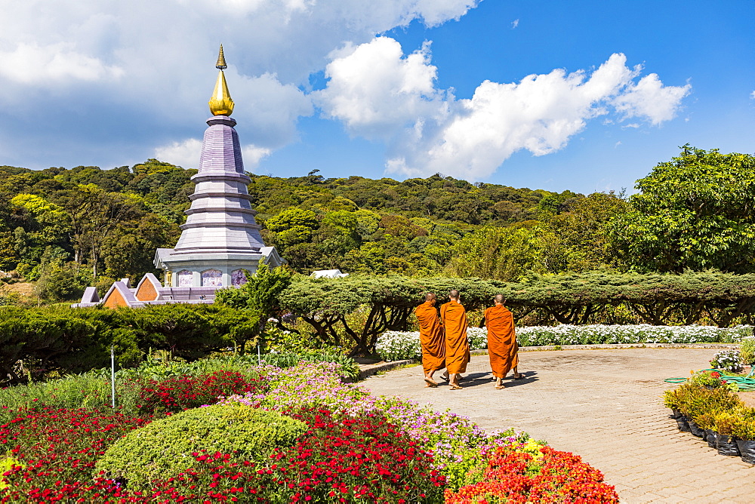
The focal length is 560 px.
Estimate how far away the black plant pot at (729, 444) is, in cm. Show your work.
Opposite edges: (716, 446), (737, 446)
Physical size ≈ 22.5 cm
Apparent size = 737 - 716 = 21 px
Distance from the camera = focal length * physical size / apparent size = 560 * 22.5 / 21 = 600.0 cm
